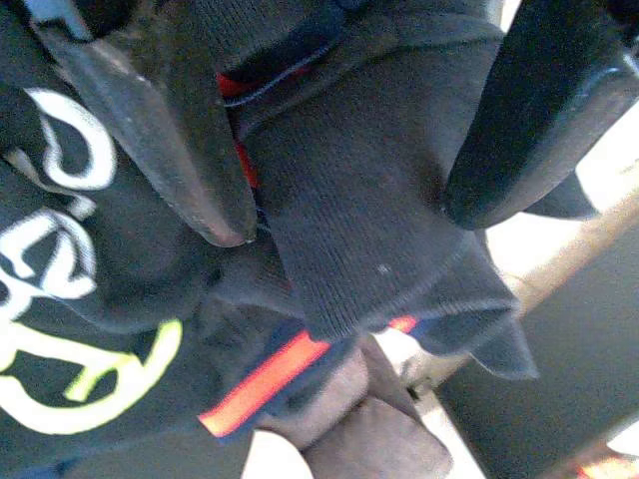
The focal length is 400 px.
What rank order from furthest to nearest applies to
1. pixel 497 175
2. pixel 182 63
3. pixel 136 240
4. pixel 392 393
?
1. pixel 392 393
2. pixel 136 240
3. pixel 497 175
4. pixel 182 63

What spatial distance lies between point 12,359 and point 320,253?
11.6 cm

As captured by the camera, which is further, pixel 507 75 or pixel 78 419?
pixel 78 419

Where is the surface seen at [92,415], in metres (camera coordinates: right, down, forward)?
(-0.088, 0.066, 0.150)

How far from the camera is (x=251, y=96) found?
0.10m

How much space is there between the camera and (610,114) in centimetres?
6.2

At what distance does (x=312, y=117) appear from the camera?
0.10 meters

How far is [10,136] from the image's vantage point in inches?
3.78

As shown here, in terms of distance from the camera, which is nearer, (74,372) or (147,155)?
(147,155)

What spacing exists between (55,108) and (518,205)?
0.360ft

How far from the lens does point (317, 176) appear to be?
0.339 feet

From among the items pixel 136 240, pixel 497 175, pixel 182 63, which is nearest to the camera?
pixel 182 63

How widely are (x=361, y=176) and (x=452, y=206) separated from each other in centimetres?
2.4

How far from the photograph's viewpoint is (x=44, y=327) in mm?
126

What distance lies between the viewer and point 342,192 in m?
0.10

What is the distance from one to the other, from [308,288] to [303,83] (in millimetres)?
54

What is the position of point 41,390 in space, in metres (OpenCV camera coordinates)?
(-0.101, 0.053, 0.141)

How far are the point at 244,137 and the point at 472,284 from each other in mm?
75

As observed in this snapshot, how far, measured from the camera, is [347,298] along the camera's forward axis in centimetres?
9.7

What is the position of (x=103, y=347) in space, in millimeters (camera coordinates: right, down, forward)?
(-79, 38, 143)

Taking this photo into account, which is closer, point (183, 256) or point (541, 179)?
point (541, 179)

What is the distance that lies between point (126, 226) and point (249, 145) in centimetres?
4.2

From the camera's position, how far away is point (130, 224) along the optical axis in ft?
0.37
